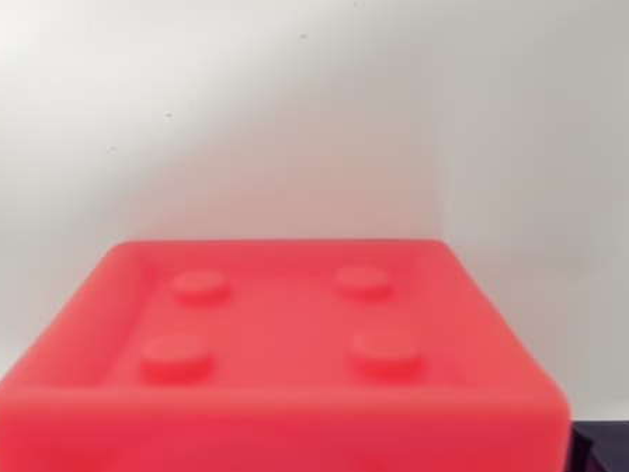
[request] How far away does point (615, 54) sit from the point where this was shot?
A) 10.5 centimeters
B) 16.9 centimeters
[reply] A)
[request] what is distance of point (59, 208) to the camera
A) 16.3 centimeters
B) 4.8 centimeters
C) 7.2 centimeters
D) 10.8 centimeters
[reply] D)
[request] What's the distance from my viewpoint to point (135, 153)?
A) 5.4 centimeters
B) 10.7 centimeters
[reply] B)
